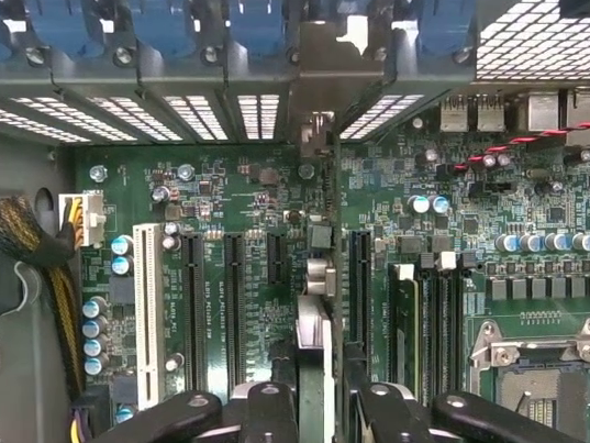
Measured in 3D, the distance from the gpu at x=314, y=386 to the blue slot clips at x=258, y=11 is 101 mm.
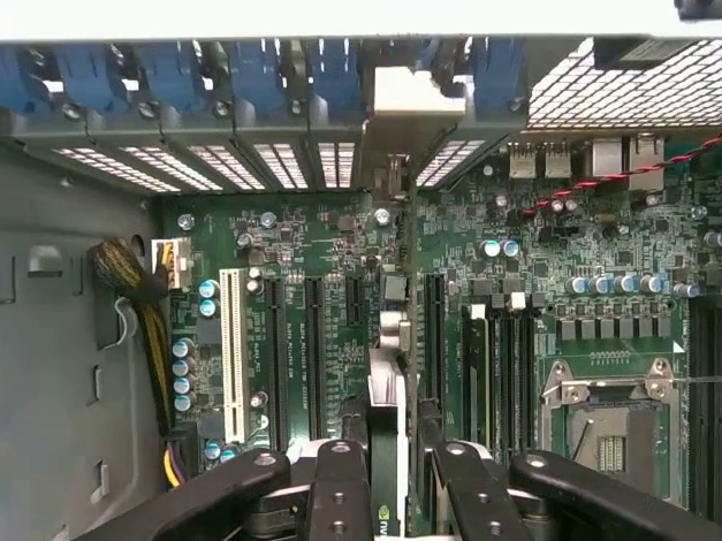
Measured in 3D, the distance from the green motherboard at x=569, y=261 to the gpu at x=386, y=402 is 153 mm.
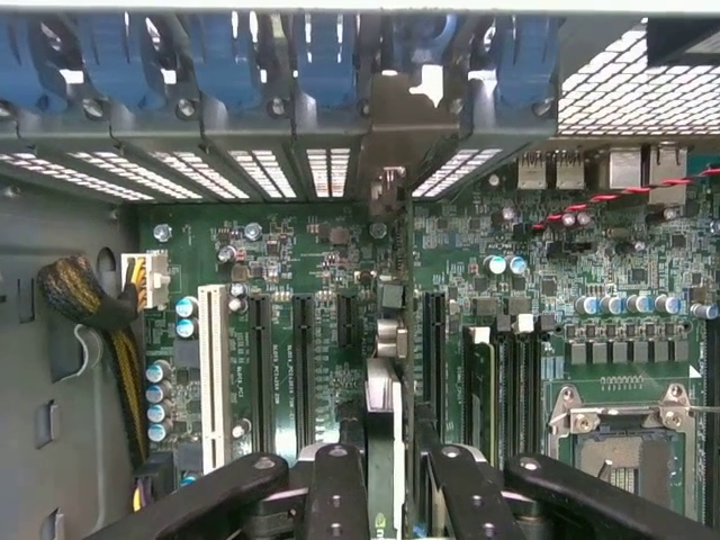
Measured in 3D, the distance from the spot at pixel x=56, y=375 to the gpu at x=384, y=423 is 116 mm.
